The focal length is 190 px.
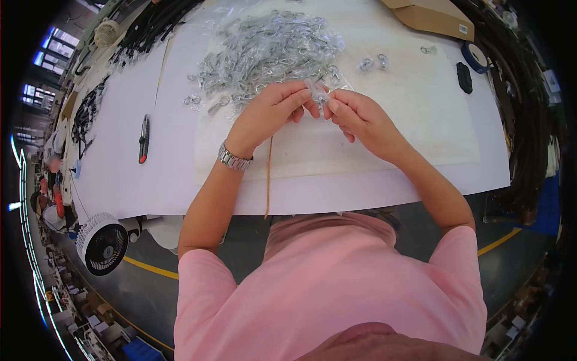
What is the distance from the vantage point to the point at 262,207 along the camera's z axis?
0.35 m

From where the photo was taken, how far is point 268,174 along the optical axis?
0.35 m

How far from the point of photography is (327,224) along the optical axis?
45.3 cm

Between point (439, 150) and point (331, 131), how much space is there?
250mm

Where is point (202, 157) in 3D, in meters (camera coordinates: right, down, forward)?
(-0.207, -0.054, 0.385)

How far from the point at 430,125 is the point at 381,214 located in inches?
10.53

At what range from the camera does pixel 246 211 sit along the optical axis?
1.159 ft

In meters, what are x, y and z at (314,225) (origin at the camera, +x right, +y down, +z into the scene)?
(0.056, 0.114, 0.461)

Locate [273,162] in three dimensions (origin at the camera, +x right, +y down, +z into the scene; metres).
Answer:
(-0.036, -0.036, 0.350)

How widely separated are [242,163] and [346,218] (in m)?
0.31

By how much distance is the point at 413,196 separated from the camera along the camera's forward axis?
0.31 metres

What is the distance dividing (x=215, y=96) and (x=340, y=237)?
0.41 m

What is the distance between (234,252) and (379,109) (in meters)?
1.20

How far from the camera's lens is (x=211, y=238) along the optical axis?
0.31 metres

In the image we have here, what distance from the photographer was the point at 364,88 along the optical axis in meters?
0.34

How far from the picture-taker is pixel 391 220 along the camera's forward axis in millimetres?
461

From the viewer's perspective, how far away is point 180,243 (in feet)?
0.98

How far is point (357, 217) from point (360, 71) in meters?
0.35
